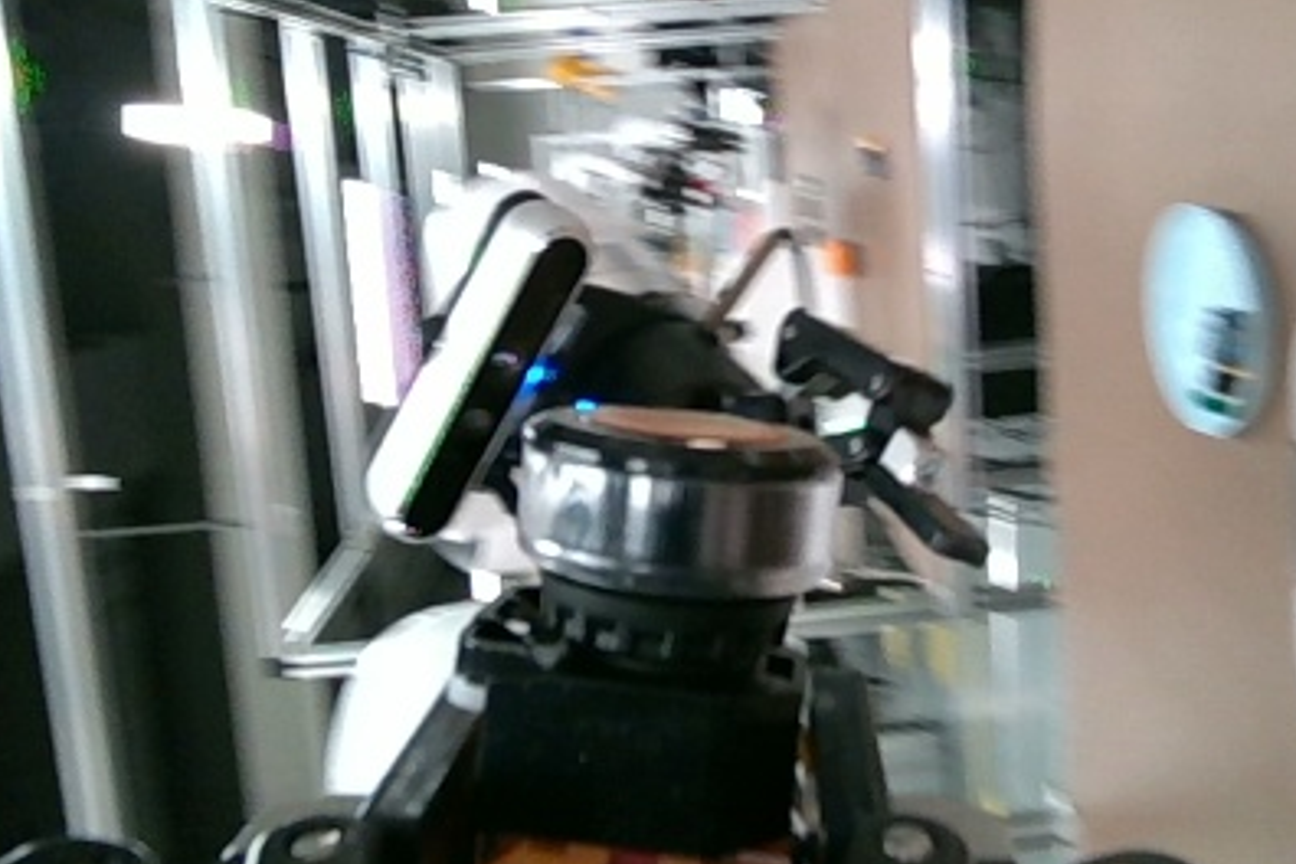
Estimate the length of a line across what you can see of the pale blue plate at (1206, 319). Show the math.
True size ≈ 18.4 cm
Opposite edges: (1210, 207), (1210, 433)
Apparent size = 433 - 207 = 226 px
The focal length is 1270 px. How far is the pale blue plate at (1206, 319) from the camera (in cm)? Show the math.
Depth = focal length * true size / apparent size = 1270 * 18.4 / 226 = 103.4 cm
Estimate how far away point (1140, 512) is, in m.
1.246
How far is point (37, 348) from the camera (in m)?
1.485
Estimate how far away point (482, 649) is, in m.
0.142
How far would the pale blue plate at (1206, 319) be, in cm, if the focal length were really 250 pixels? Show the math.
Depth = focal length * true size / apparent size = 250 * 18.4 / 226 = 20.4 cm
